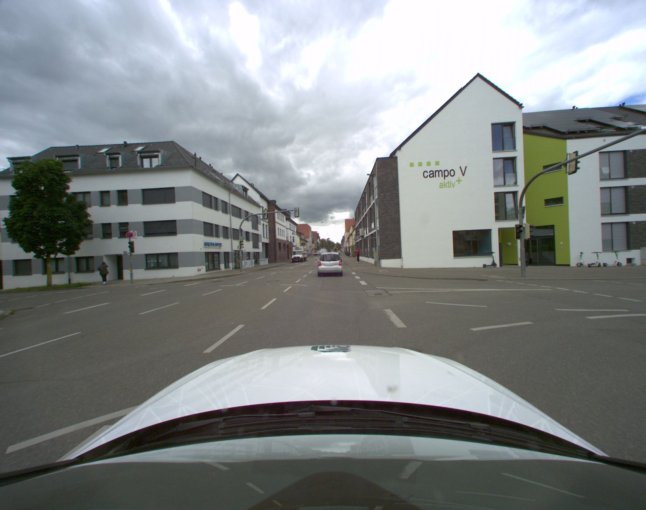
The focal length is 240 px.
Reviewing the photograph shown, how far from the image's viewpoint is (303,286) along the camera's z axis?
432 inches

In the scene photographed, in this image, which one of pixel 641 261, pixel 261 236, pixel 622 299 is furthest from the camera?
pixel 261 236

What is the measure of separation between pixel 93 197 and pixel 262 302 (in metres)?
23.1

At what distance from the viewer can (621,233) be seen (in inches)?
787

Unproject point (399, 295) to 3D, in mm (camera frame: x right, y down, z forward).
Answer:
(2407, 1393, 8063)

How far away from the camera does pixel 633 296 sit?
7.17 metres

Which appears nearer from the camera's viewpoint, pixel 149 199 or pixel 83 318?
pixel 83 318

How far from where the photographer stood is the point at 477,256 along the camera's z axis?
20389mm

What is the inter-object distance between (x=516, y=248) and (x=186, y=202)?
29.9 metres

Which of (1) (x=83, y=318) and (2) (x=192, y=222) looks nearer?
(1) (x=83, y=318)

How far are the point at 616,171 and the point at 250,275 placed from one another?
3126 cm

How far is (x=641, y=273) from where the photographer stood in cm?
1356

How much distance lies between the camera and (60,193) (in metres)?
17.7

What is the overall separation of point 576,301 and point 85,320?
525 inches

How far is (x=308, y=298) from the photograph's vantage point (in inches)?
314

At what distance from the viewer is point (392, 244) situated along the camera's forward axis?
20.9 m

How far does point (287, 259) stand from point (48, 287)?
37.0 meters

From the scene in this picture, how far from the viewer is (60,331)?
549 cm

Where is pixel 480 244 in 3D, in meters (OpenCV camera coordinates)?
(14.06, -0.85, 22.22)

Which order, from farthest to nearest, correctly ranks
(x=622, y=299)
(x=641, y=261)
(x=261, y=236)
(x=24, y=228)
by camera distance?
(x=261, y=236) > (x=641, y=261) > (x=24, y=228) > (x=622, y=299)

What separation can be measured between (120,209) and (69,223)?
3.57 meters

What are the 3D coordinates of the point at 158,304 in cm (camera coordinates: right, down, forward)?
(-575, 171, 823)

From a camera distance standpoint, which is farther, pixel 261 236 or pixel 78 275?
pixel 261 236
